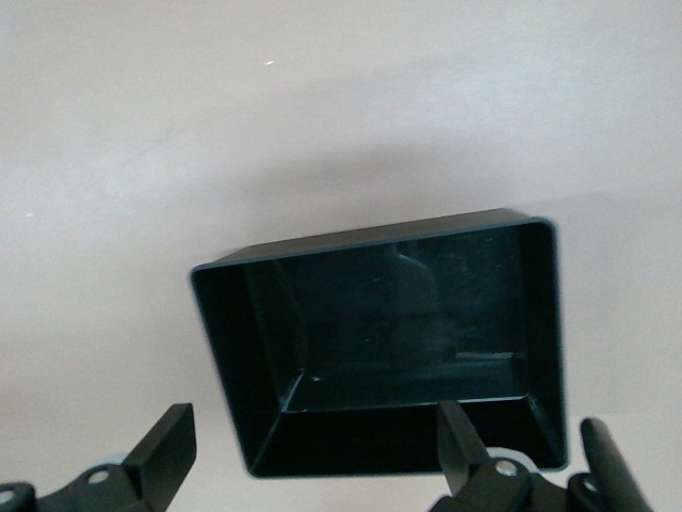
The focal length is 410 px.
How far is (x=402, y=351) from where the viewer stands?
0.459 m

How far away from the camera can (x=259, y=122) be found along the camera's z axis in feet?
1.441

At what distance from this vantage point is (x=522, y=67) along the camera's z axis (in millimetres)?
381

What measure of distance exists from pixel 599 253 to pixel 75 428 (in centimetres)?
74.1

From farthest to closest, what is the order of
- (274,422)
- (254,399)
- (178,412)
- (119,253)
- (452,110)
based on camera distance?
(119,253) > (274,422) > (254,399) > (452,110) > (178,412)

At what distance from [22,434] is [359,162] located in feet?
2.212

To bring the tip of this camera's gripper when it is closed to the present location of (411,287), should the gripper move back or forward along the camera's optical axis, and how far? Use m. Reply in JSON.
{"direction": "forward", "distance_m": 0.275}

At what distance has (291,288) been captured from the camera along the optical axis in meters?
0.462

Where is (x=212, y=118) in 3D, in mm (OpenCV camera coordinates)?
(-143, -151, 447)

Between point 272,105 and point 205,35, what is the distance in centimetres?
9.9

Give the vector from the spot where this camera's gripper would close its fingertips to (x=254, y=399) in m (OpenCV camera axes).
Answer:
(-0.084, 0.090, 0.269)

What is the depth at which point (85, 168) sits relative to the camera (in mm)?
491

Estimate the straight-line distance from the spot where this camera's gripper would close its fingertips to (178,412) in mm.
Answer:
52

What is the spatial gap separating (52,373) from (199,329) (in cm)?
25.8

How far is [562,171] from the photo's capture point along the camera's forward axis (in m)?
0.399

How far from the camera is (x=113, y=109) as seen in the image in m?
0.465

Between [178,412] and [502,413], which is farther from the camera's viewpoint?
[502,413]

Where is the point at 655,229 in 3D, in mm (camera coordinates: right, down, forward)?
(305, -27, 399)

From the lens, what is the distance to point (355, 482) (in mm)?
542

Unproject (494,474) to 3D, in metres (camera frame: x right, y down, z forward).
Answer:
(0.037, 0.054, 0.101)

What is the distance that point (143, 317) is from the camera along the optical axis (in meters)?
0.537

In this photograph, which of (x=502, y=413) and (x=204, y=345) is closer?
(x=502, y=413)

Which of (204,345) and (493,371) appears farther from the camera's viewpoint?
(204,345)

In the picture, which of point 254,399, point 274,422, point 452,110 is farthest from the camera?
point 274,422

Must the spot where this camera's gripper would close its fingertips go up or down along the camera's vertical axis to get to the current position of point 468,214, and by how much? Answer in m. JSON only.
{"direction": "up", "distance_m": 0.102}

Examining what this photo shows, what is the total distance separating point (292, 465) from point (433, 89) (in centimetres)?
39.2

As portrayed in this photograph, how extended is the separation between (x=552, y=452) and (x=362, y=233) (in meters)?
0.262
